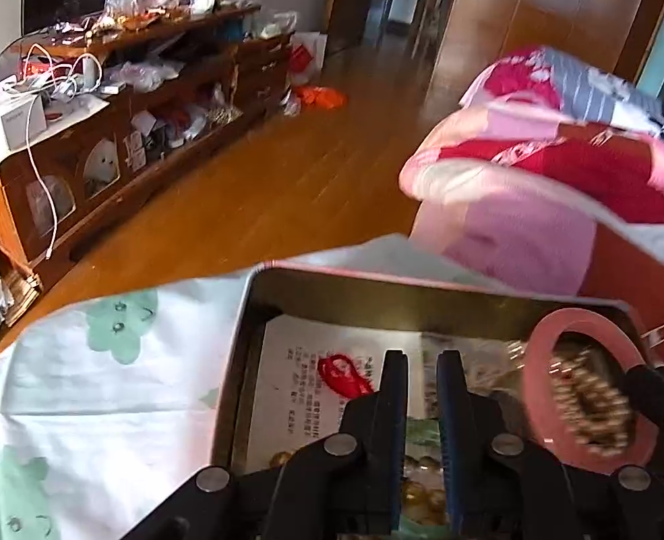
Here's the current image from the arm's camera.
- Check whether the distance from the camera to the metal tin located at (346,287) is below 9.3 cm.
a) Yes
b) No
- b
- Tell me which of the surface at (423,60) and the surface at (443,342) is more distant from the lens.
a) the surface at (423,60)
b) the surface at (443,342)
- a
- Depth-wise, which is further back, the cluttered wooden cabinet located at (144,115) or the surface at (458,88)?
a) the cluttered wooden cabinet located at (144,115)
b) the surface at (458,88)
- b
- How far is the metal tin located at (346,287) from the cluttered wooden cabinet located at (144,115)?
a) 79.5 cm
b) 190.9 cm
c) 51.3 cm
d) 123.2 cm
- d
